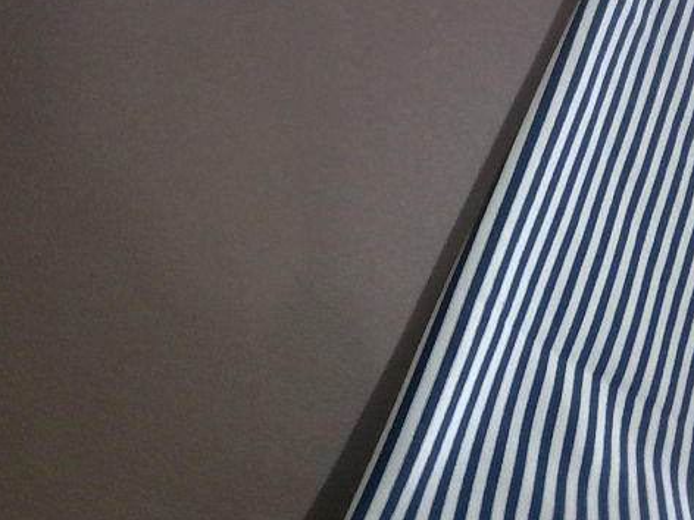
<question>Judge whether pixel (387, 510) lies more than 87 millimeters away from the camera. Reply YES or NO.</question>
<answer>YES</answer>
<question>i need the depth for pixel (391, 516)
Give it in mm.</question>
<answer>Close to 176 millimeters.</answer>
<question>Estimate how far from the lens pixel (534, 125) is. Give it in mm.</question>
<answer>It's 212 millimeters away.</answer>
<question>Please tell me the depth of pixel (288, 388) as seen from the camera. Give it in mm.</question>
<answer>Maybe 176 millimeters.</answer>
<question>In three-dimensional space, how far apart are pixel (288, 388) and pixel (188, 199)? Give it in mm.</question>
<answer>roughly 55 millimeters</answer>
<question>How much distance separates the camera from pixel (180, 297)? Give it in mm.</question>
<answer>171 millimeters.</answer>
